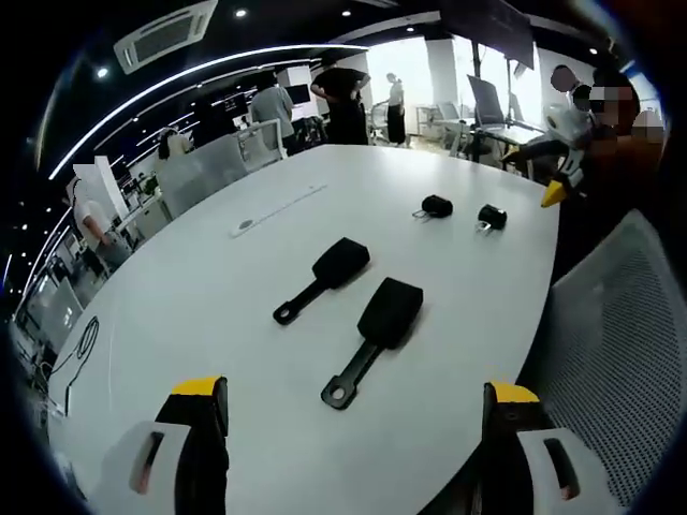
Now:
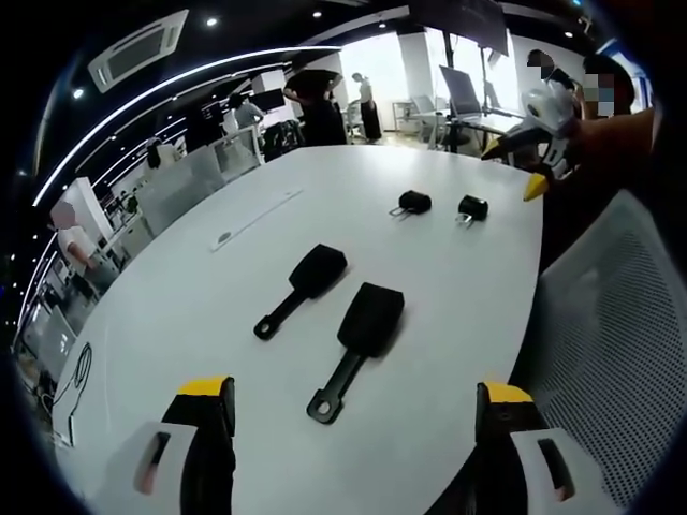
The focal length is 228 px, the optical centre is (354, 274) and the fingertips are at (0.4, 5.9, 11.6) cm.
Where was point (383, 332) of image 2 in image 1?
[401, 326]
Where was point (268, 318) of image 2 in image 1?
[289, 304]
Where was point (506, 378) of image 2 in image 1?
[513, 378]
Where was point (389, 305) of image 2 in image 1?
[408, 300]
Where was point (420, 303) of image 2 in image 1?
[437, 301]
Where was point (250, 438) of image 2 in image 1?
[260, 420]
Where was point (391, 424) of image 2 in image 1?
[402, 414]
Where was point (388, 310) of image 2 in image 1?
[407, 305]
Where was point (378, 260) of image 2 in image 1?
[400, 257]
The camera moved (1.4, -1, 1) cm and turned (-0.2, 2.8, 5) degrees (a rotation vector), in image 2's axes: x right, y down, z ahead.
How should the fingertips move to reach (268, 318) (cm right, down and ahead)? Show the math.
In image 1: (289, 304)
Lens distortion: too large to triangulate
Estimated depth ≈ 27.9 cm
Right of the camera ≈ -11.2 cm
Down from the camera ≈ 5.7 cm
Offset = (right, down, depth) − fingertips = (-11.2, 5.7, 27.9) − (0.4, 5.9, 11.6) = (-11.6, -0.2, 16.3) cm
Would closing now pinch that exact spot? no
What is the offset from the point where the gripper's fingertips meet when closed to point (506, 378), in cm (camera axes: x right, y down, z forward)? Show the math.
In image 1: (513, 378)
Lens distortion: noticeable, but triangulation still works here
With the camera's turn undone = (513, 378) rotated by (0.2, -2.8, -5) degrees = (505, 360)
Parallax in y = 360 − 378 = -18 px
Pixels from centre = 360 − 274 = 86 px
Depth = (focal length × move down − pixels from centre × move ahead) ÷ parallax = (228 × (-1) − 86 × 1) ÷ (-18) = (-228 − 86) ÷ (-18) = -314 ÷ (-18) = 17.4 cm
Right of the camera ≈ 15.2 cm
Down from the camera ≈ 10.4 cm
Offset = (right, down, depth) − fingertips = (15.2, 10.4, 17.4) − (0.4, 5.9, 11.6) = (14.8, 4.5, 5.8) cm
Would closing now pinch that exact spot? no
